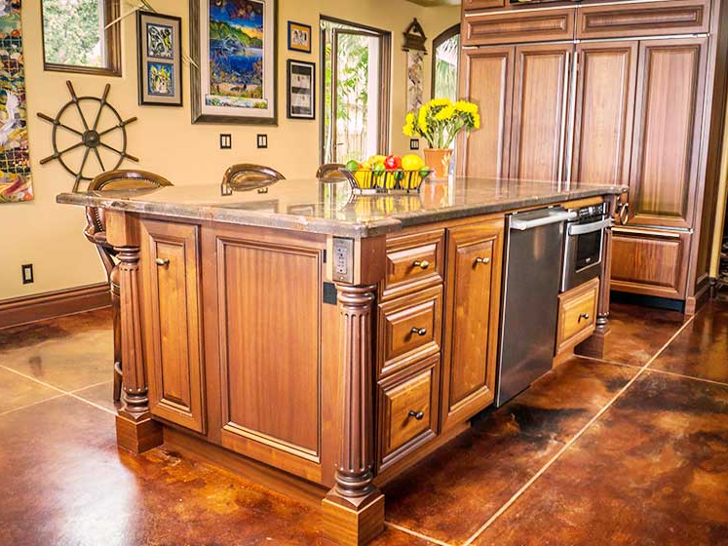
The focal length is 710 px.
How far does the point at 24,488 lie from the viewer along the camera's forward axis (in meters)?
2.26

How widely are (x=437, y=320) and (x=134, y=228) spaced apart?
1.05 m

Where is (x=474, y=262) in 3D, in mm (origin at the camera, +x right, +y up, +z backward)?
(375, 35, -2421)

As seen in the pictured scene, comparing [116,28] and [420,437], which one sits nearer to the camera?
[420,437]

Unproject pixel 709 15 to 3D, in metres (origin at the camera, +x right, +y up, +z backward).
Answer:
(2.07, 1.54, -4.21)

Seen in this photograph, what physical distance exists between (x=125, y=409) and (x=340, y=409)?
986 mm

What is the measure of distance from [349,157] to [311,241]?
5155 millimetres

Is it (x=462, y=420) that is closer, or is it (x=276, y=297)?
(x=276, y=297)

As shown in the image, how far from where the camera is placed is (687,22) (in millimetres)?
4293

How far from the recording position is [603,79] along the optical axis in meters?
4.66

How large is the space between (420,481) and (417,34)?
5846mm

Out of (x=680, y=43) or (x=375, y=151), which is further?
(x=375, y=151)

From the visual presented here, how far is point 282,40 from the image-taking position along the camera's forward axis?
5604 mm

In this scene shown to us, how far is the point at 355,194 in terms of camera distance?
8.52 ft

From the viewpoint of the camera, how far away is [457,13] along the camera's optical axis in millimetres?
7395

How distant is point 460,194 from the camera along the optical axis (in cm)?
271

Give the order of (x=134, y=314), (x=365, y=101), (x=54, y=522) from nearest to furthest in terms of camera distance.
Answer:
1. (x=54, y=522)
2. (x=134, y=314)
3. (x=365, y=101)

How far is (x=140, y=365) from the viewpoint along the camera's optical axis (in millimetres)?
2508

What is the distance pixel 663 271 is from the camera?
465cm

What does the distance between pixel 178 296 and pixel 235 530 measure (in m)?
0.76

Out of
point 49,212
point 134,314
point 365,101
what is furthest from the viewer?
point 365,101

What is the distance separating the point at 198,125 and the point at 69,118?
977 mm

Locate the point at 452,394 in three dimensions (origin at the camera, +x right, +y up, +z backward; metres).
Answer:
(0.30, -0.41, -2.43)
